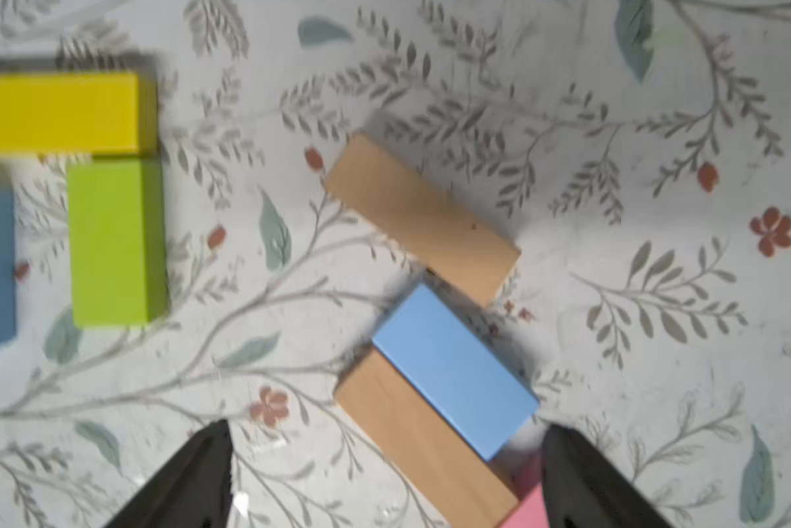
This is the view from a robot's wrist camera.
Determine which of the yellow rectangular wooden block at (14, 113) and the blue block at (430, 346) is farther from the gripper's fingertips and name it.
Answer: The yellow rectangular wooden block.
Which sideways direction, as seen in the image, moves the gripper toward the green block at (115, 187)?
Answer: Left.
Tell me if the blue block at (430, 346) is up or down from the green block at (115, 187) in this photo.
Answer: Down.
